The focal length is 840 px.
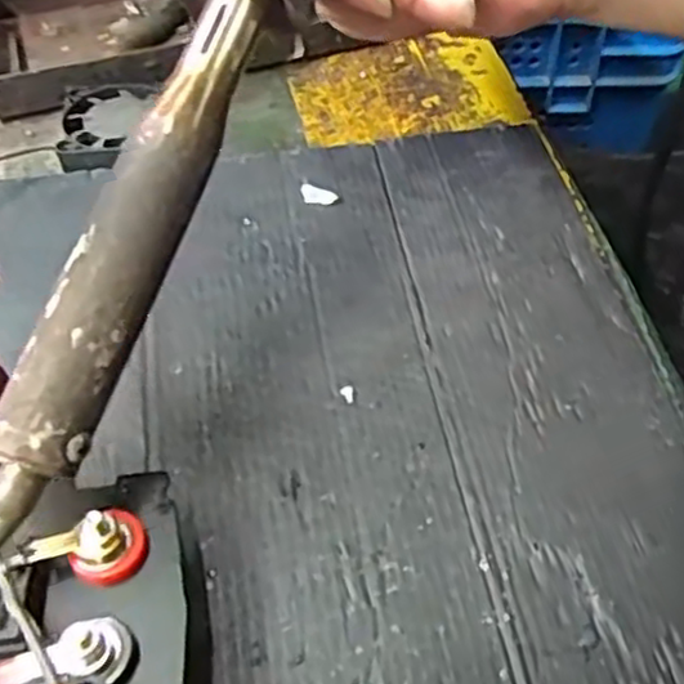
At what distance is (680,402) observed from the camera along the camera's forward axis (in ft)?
0.791

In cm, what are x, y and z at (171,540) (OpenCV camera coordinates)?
(-3.7, 4.5, 20.8)

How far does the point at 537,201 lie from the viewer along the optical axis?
289 millimetres

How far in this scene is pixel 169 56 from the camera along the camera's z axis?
1.102 feet

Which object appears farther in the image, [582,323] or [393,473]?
[582,323]

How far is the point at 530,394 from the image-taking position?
0.245m

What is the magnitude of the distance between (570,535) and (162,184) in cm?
13.4

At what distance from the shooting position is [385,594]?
8.45 inches

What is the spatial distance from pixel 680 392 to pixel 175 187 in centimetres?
15.6

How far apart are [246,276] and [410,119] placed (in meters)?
0.101

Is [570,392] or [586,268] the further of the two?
[586,268]

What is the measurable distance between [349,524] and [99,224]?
9.8cm

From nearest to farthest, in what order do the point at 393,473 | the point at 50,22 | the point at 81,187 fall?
the point at 393,473, the point at 81,187, the point at 50,22

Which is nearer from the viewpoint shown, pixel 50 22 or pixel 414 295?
pixel 414 295

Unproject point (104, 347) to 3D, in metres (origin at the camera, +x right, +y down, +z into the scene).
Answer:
(-0.049, 0.000, 0.193)

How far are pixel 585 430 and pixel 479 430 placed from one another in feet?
0.100

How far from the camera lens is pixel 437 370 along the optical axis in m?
0.253

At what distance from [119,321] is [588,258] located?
0.507 feet

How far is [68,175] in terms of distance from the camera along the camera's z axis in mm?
315

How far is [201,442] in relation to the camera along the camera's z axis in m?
0.245

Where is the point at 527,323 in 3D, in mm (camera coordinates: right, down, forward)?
(59, -6, 260)

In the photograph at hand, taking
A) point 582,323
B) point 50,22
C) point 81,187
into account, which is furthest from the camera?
point 50,22

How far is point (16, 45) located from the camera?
0.363 meters
